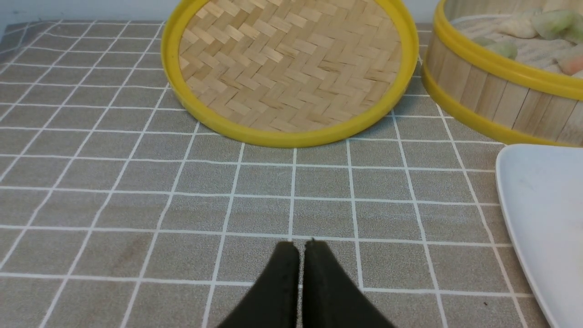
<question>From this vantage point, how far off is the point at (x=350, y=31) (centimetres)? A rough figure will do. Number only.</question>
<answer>45</answer>
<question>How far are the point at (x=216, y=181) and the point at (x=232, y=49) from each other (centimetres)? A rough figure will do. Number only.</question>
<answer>17</answer>
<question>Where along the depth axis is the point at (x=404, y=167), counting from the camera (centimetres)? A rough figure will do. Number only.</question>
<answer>35</answer>
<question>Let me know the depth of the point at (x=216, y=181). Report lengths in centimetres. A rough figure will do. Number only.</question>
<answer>34</answer>
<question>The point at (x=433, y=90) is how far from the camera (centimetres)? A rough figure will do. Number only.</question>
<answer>43</answer>
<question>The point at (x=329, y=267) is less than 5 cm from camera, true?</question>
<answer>Nope.</answer>
